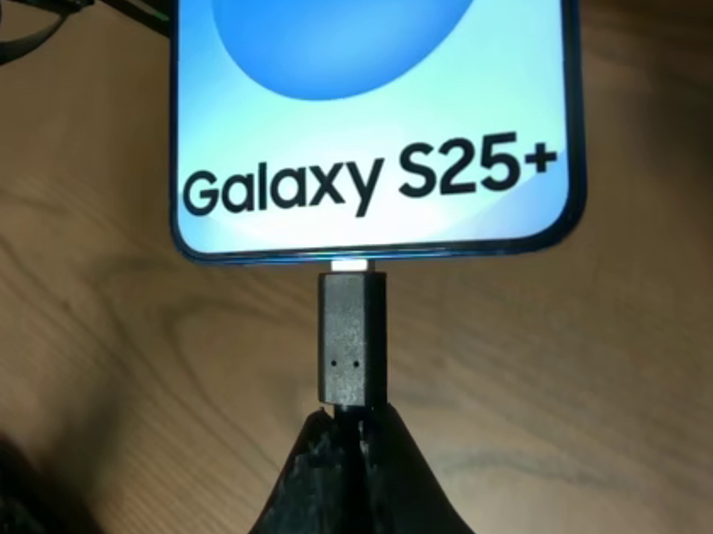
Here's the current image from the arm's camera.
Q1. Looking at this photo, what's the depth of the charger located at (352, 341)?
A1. I'd estimate 89 millimeters.

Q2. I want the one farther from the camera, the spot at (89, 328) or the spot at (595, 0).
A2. Probably the spot at (89, 328).

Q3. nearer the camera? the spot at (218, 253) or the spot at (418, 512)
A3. The spot at (418, 512) is the nearer one.

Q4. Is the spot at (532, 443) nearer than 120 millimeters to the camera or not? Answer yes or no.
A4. no

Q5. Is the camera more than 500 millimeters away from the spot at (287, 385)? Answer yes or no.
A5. no

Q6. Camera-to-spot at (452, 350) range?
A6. Roughly 290 millimeters from the viewpoint.

